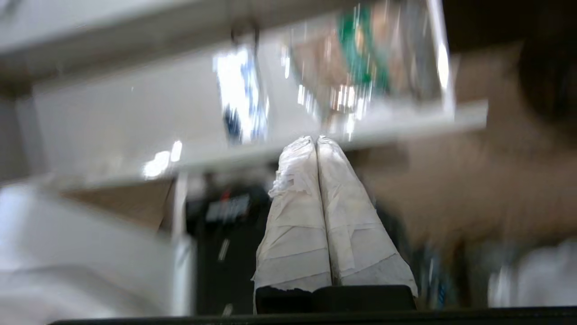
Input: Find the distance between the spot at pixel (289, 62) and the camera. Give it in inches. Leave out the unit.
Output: 25.6
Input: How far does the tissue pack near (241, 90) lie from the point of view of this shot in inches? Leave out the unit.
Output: 24.8
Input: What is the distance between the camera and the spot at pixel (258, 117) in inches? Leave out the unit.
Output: 24.9
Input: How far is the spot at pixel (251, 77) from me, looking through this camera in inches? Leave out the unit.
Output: 24.6
